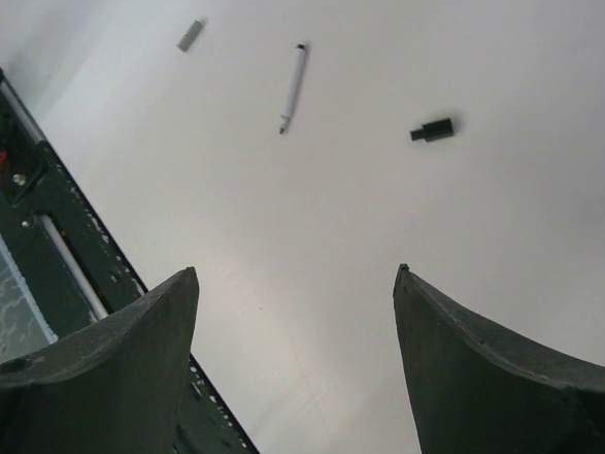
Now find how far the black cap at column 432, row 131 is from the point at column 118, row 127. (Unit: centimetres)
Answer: 34.6
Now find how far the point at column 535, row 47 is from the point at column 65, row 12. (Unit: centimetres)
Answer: 55.9
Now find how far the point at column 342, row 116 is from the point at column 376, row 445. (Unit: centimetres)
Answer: 27.4
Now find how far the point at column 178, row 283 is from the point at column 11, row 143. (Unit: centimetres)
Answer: 55.1
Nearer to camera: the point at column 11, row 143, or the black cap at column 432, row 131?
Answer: black cap at column 432, row 131
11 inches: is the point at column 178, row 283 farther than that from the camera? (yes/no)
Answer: no
